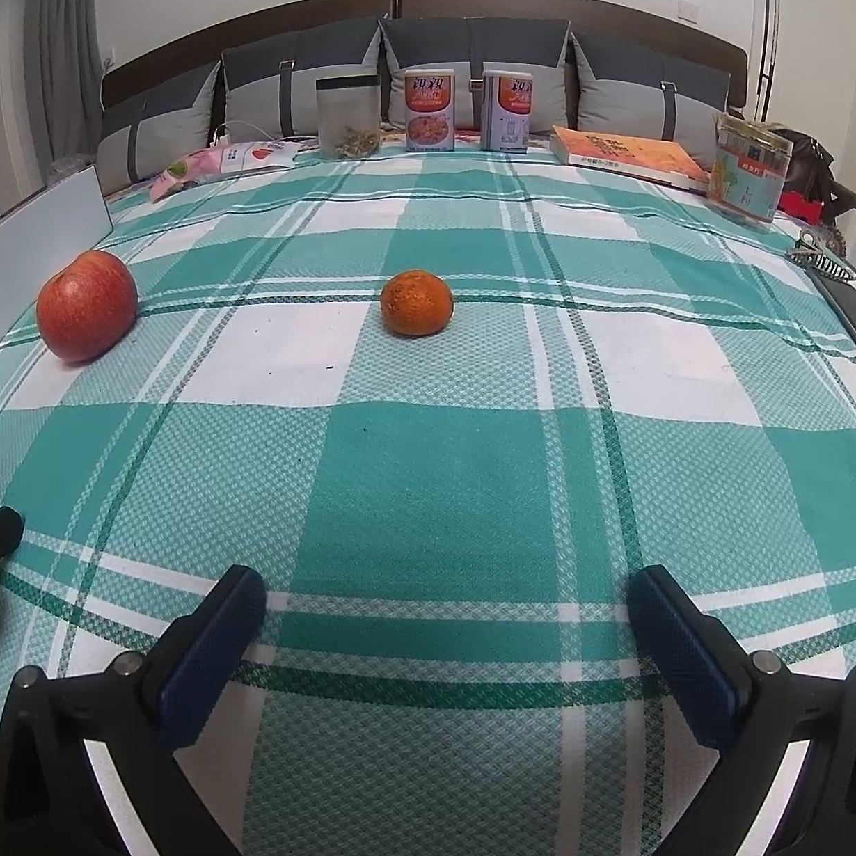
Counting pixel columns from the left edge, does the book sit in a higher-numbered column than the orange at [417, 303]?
Yes

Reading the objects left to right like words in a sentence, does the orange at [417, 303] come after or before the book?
Before

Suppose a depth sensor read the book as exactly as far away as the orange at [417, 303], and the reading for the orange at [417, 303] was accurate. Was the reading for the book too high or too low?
Too low

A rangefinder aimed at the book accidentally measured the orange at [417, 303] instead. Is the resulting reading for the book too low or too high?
Too low

